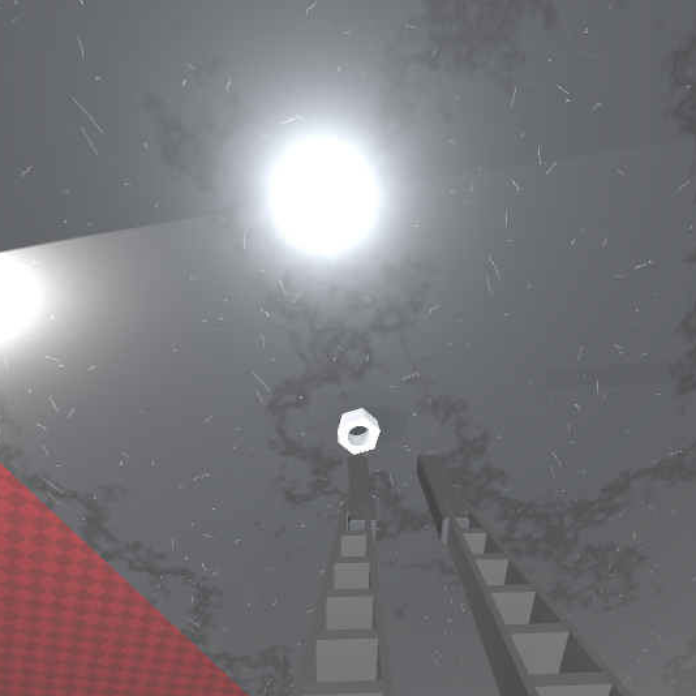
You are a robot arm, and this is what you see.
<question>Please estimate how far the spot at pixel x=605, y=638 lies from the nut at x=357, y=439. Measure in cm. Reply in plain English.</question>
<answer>Just about 37.1 cm.</answer>
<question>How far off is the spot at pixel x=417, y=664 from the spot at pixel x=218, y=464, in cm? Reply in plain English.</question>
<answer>Around 30.2 cm, point to point.</answer>
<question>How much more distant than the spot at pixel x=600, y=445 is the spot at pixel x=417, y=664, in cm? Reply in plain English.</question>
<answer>Close to 7.4 cm.</answer>
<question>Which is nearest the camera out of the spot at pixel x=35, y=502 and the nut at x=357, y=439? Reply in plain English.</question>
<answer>The nearer one is the nut at x=357, y=439.</answer>
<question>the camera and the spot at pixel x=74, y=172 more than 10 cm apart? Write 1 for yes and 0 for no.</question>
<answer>1</answer>
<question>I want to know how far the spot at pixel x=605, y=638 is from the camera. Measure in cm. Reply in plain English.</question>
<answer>It's 35.2 cm away.</answer>
